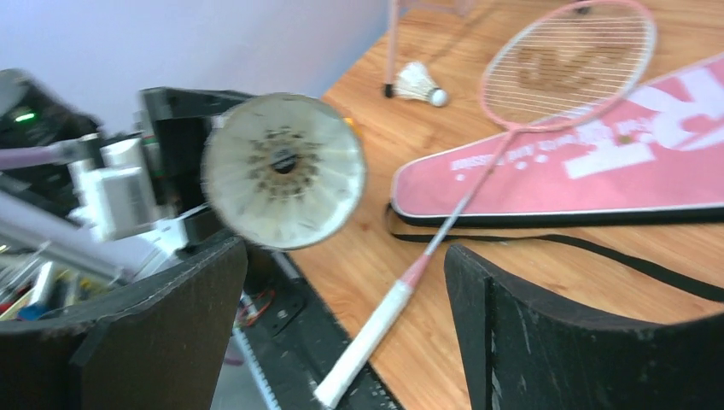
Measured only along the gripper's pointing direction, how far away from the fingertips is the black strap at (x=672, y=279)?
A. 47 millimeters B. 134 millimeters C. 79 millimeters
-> C. 79 millimeters
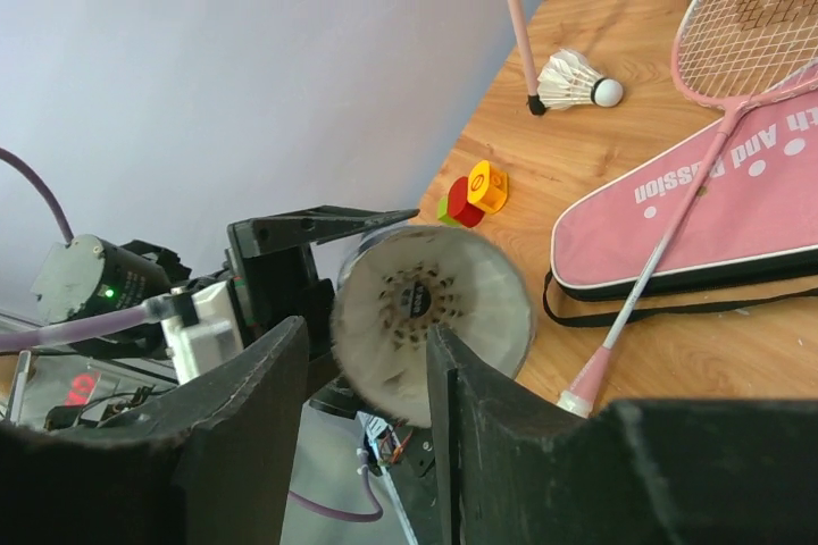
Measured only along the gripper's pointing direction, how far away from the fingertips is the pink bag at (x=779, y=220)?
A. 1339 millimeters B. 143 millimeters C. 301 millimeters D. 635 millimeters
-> B. 143 millimeters
